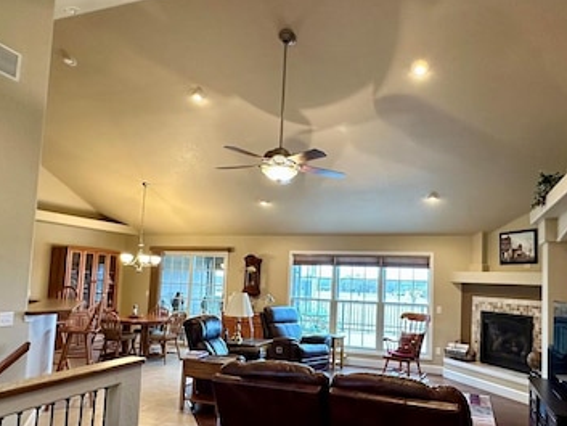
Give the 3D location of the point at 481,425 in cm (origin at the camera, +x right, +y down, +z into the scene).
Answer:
(223, 239, 452)

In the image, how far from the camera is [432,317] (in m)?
7.53

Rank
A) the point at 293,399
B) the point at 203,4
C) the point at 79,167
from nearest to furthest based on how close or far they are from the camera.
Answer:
the point at 293,399, the point at 203,4, the point at 79,167

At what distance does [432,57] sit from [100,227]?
7.55 metres

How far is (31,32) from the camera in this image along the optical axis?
147 inches

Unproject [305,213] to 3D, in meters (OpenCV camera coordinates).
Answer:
(0.45, 0.03, 7.97)

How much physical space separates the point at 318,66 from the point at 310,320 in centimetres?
533

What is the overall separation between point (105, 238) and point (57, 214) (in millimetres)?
1454

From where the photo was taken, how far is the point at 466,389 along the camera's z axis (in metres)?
6.14

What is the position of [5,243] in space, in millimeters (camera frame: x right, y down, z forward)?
(-2130, 261, 3604)

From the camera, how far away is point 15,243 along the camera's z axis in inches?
145

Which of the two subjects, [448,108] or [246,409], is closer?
[246,409]

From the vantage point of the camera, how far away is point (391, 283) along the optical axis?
8.03 metres

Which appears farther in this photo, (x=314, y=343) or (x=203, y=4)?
(x=314, y=343)

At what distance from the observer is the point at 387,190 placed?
6.75 metres

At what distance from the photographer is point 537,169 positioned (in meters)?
5.51

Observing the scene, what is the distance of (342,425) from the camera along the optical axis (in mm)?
2291

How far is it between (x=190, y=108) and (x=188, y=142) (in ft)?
2.64

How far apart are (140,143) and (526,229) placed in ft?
19.9

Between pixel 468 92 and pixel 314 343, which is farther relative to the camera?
pixel 314 343

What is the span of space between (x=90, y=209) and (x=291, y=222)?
4249 millimetres

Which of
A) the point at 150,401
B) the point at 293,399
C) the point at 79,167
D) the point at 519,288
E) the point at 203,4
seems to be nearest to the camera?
the point at 293,399

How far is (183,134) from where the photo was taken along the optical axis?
630cm
